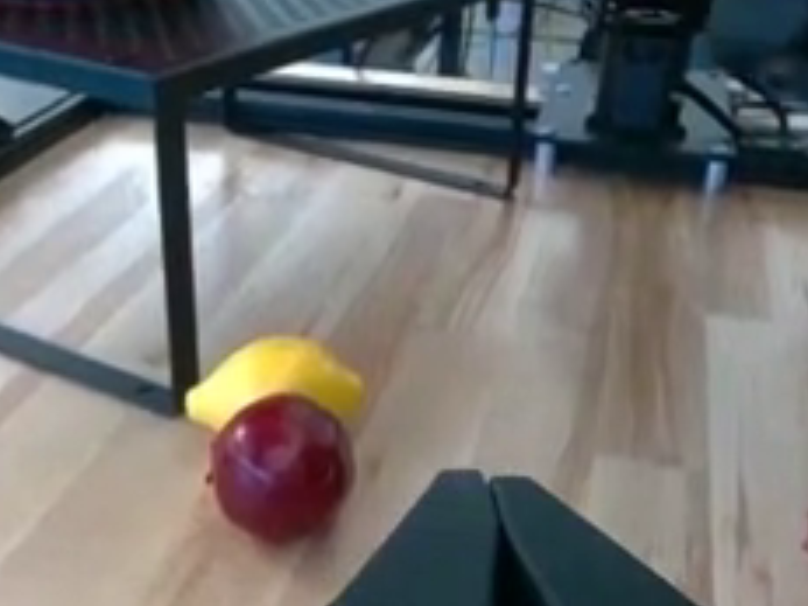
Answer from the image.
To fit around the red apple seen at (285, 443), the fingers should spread 5 cm.
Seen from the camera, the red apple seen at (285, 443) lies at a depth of 37 cm.
